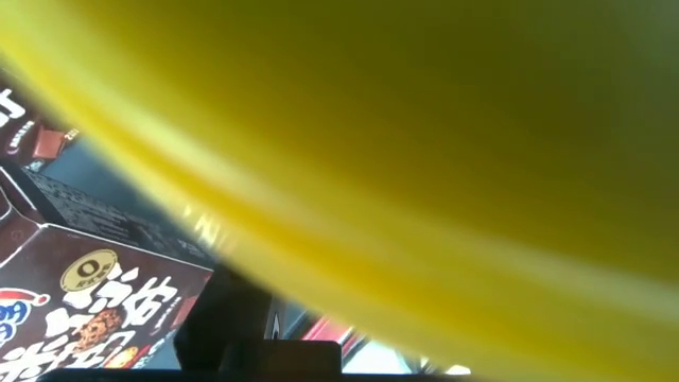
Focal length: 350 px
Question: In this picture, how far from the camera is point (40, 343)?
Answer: Depth: 13.6 centimeters.

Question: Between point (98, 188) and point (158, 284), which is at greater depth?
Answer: I think point (98, 188).

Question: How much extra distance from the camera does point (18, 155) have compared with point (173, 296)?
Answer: Point (18, 155) sits 6.5 centimeters further back.

